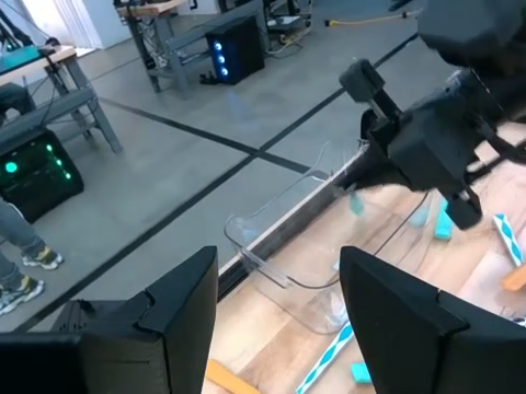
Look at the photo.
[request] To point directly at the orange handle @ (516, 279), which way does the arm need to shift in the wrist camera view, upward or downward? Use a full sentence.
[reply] From the wrist cam's viewpoint, getting the tool on the orange handle @ (516, 279) means going down.
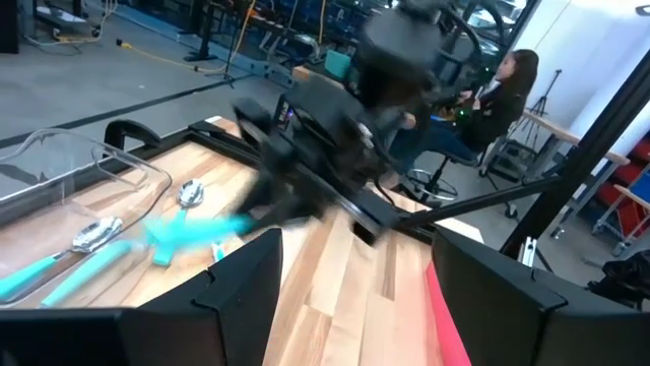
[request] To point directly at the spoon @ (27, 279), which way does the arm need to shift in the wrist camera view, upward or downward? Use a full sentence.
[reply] From the wrist cam's viewpoint, getting the tool on the spoon @ (27, 279) means going down.
